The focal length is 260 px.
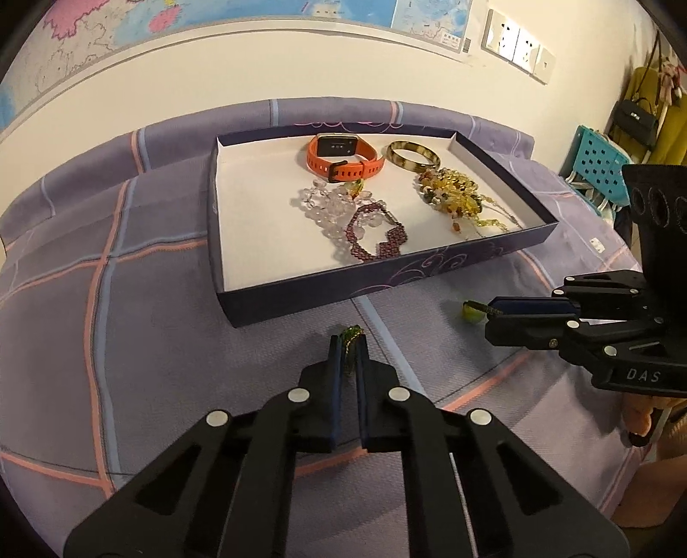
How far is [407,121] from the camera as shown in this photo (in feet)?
1.08

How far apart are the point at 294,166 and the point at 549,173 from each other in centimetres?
48.8

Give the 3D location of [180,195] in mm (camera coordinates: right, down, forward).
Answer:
(-144, -71, 189)

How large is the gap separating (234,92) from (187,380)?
30.2 centimetres

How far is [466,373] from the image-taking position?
0.421 ft

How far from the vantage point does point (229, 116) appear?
0.785ft

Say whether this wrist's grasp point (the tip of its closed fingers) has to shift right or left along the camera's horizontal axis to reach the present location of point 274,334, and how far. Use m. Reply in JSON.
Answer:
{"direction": "left", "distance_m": 0.036}

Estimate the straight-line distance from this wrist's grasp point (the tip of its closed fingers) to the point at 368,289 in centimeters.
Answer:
3.5

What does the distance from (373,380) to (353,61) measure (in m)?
0.35

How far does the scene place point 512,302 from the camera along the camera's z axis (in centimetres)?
13.2

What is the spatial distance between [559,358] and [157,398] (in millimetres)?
251

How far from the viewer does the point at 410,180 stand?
0.784ft

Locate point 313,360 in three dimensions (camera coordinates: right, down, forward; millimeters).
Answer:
(-16, 41, 124)

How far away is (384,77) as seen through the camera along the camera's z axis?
286 millimetres

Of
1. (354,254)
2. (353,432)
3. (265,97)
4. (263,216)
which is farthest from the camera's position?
(265,97)

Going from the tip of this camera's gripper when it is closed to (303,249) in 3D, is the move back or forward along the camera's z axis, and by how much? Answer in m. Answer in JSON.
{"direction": "forward", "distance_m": 0.035}

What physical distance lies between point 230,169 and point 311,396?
0.21 m

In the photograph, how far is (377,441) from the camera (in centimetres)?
6.6

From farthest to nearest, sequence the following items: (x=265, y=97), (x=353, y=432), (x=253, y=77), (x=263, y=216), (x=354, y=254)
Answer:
(x=265, y=97) > (x=253, y=77) > (x=263, y=216) > (x=354, y=254) > (x=353, y=432)

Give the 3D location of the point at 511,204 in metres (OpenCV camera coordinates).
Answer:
(0.188, -0.082, 0.250)

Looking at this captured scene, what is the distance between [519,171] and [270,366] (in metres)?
0.44

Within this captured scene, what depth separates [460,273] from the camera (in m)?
0.17

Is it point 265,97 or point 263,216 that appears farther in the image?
point 265,97

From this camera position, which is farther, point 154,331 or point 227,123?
point 227,123

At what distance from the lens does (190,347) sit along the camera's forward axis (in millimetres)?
117

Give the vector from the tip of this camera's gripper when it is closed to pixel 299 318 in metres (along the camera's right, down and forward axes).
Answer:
(-0.024, -0.013, 0.007)

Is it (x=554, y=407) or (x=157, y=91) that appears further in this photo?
(x=157, y=91)
